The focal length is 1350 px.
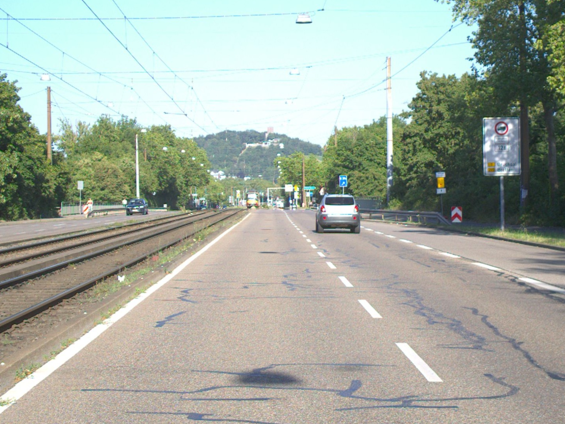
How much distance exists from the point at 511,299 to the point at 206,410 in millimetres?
12026

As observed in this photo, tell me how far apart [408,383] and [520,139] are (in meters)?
45.5

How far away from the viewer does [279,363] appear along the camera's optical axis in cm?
1260

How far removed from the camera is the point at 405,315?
1786cm

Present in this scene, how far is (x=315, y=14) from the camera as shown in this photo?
47.1 metres

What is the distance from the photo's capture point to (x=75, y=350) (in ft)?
44.2

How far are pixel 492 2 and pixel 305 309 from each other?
44924 millimetres

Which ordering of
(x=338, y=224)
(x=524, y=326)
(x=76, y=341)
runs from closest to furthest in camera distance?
(x=76, y=341)
(x=524, y=326)
(x=338, y=224)

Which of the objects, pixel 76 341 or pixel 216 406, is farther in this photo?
pixel 76 341

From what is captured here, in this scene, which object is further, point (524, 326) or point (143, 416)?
point (524, 326)

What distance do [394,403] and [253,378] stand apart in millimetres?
1680

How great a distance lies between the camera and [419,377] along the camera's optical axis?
11.6m

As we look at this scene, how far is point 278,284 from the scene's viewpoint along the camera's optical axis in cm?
2395

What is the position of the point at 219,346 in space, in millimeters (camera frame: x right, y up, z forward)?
(-657, -1386, 14026)

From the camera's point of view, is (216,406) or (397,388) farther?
(397,388)

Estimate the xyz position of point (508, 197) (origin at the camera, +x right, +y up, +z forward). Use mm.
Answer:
(12519, 794, 74658)

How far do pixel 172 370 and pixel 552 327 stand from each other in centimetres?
609

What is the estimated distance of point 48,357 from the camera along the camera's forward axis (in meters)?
12.2

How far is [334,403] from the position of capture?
10.1 meters

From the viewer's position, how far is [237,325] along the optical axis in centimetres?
1632

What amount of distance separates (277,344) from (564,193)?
52.0m

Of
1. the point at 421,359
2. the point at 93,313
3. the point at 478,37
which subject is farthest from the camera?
the point at 478,37

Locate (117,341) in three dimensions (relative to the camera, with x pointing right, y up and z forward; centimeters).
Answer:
(-177, -137, 1445)
